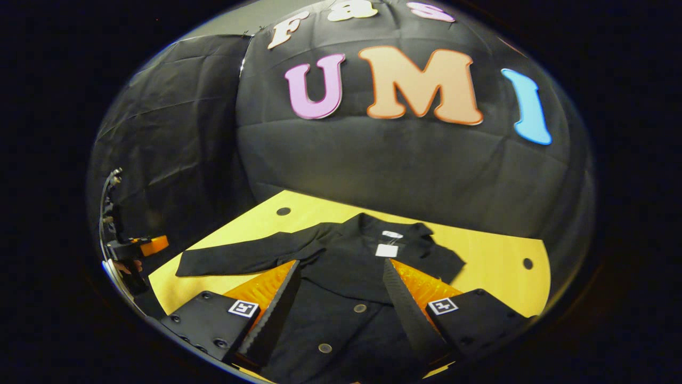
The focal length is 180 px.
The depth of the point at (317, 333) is 196 mm.
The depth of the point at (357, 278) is 300 mm.
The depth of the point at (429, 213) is 500 mm.
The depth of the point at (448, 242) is 372 mm.
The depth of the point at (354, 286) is 282 mm.
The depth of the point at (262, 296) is 88 mm.
